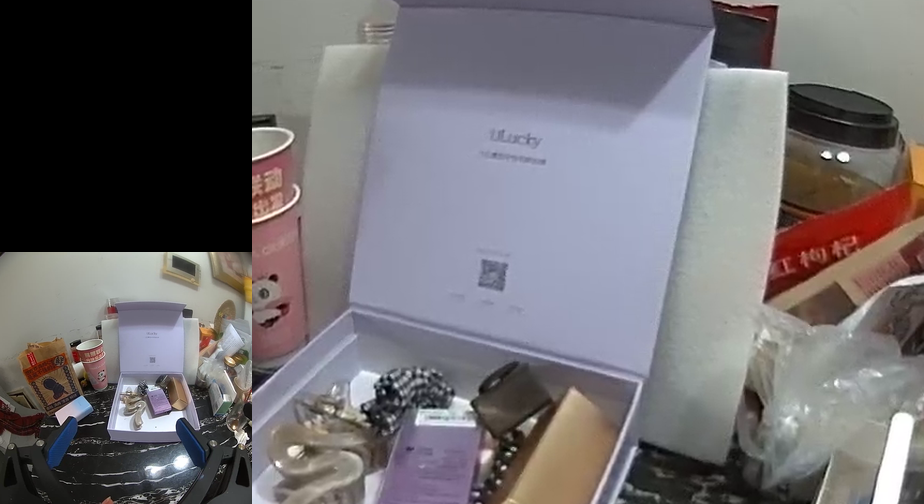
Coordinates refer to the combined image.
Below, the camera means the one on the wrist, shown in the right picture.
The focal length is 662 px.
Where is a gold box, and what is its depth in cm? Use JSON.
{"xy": [553, 482], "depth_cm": 35.3}
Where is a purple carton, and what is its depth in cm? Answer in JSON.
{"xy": [430, 476], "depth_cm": 36.1}
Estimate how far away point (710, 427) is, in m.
0.415
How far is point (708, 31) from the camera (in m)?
0.368
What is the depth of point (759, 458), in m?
0.371
